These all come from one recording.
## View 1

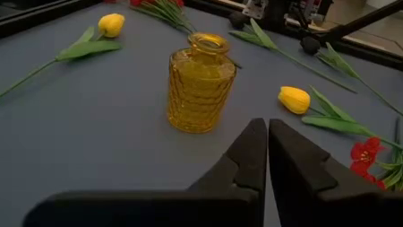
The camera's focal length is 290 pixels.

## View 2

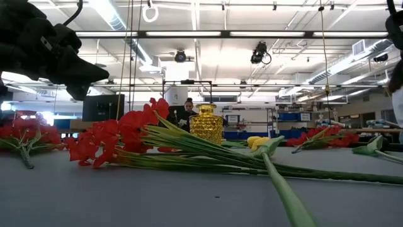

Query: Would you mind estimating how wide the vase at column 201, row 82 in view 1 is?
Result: It measures about 0.069m.
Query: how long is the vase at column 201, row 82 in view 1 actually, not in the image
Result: It measures roughly 0.114m.
